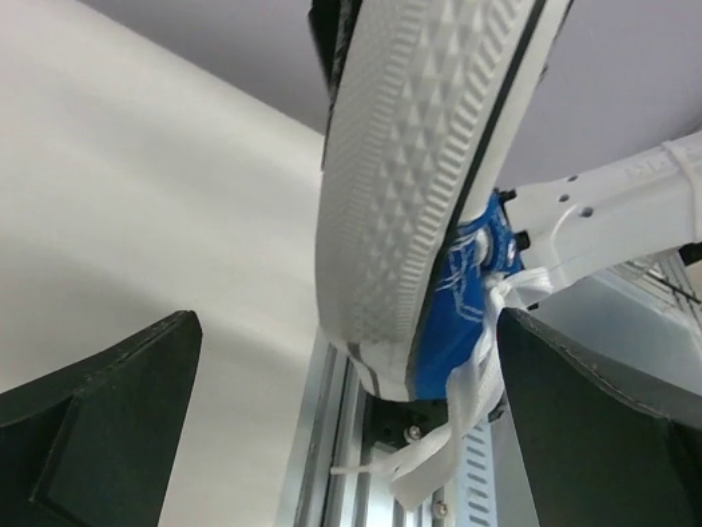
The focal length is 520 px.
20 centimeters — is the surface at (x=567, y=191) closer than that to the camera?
no
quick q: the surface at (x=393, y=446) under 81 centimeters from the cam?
yes
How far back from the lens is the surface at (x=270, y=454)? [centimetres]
The surface at (x=270, y=454) appears at a camera distance of 33.8 centimeters.
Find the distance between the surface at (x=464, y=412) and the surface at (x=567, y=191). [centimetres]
The vector from the surface at (x=464, y=412) to the surface at (x=567, y=191) has a length of 22.9 centimeters.
